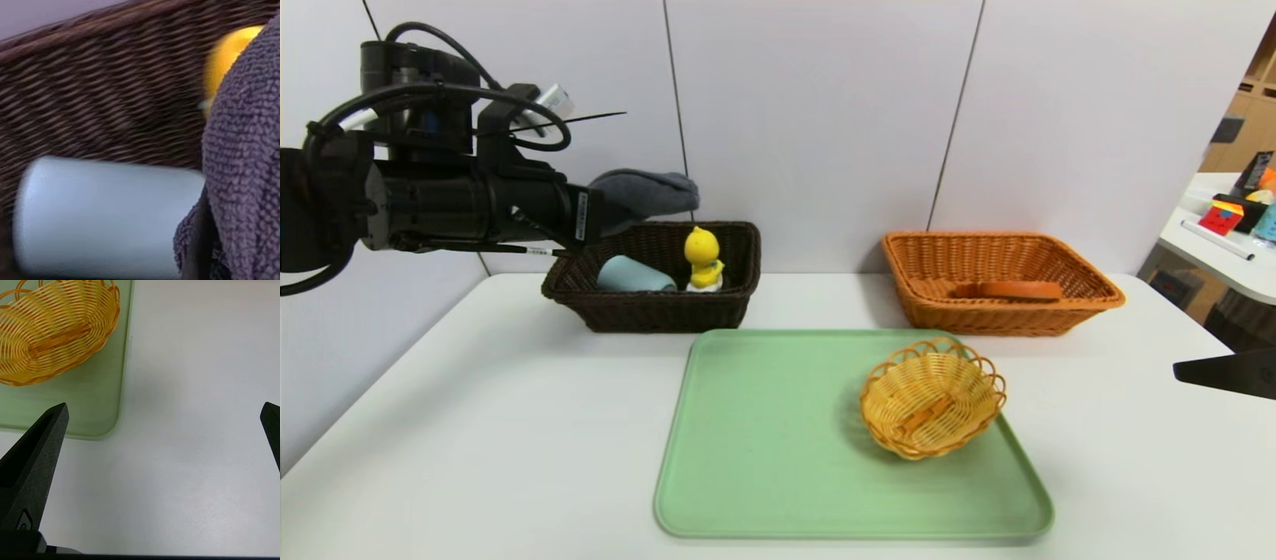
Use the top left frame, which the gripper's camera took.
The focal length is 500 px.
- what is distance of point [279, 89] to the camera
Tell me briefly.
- Somewhere near 0.090 metres.
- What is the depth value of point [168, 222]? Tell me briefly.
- Approximately 0.278 metres.
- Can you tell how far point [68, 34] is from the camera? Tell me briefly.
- The depth is 0.322 metres.
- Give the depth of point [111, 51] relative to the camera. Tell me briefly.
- It's about 0.338 metres away.
